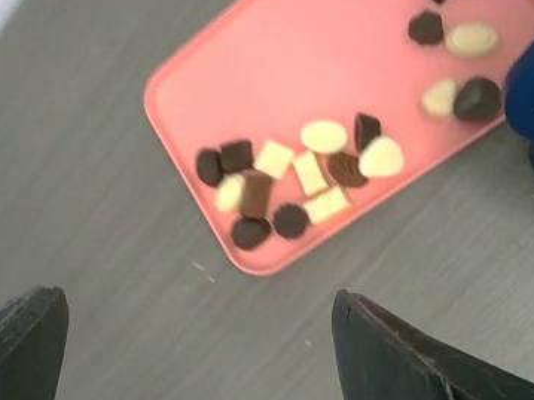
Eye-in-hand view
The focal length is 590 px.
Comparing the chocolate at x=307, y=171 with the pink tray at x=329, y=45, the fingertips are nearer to the chocolate.
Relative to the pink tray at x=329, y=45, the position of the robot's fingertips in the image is lower.
